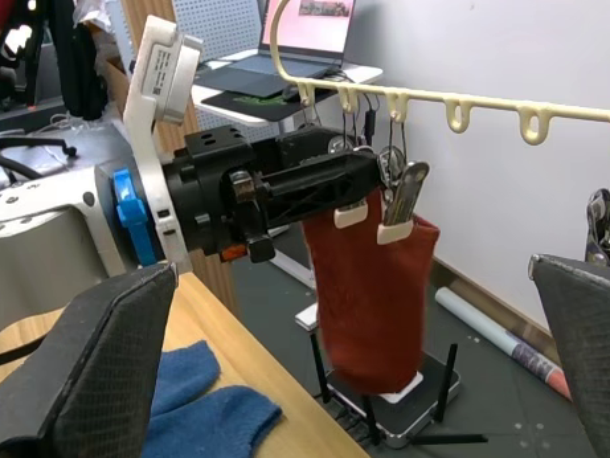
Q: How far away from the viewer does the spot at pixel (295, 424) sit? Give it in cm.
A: 40.9 cm
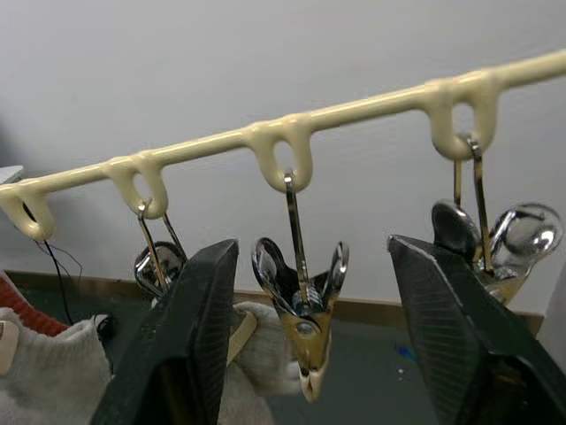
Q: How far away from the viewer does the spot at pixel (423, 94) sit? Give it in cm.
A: 9.7 cm
